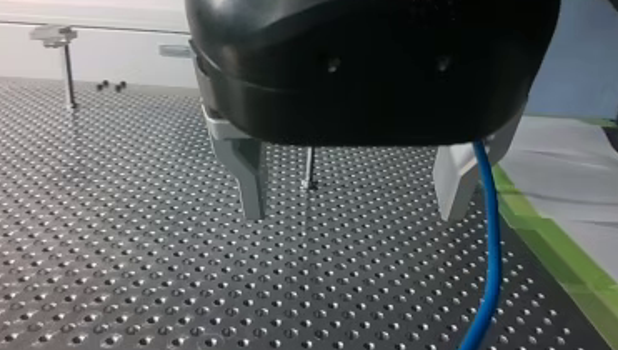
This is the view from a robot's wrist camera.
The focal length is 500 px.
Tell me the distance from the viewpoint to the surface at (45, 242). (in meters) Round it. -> 0.41
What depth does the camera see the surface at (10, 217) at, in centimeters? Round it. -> 44
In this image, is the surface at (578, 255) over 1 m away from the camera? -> no
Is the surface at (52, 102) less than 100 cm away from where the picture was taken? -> yes
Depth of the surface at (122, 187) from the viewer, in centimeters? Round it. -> 51
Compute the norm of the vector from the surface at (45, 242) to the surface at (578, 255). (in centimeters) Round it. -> 45
